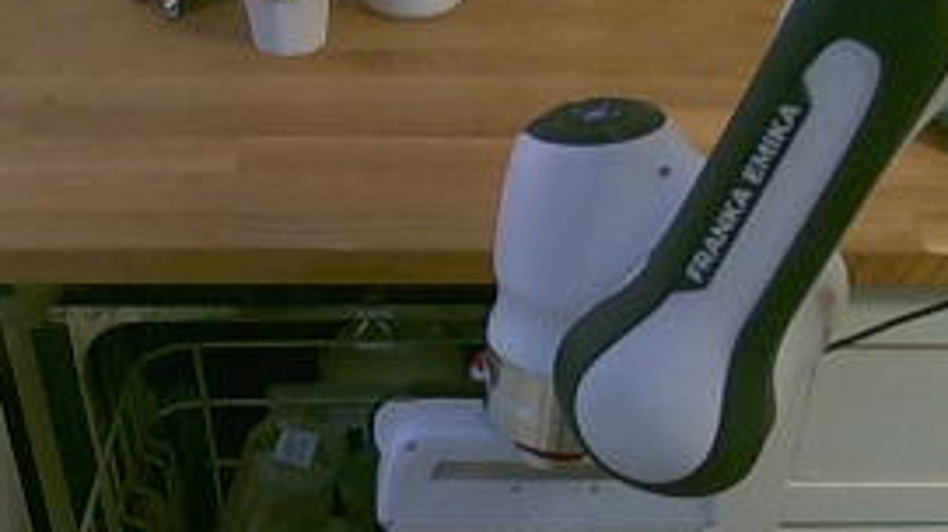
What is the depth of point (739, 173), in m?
0.55
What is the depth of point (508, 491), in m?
0.79
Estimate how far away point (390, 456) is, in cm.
77.2
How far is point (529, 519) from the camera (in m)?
0.80
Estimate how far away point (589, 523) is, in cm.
80.3
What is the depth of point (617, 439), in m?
0.61
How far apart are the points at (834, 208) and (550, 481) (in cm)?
28.7
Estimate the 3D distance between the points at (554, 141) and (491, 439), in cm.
18.0
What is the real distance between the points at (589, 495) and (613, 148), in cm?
22.0
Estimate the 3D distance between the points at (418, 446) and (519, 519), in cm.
7.9
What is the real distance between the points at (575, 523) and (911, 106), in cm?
34.9
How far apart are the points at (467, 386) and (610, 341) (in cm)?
17.8
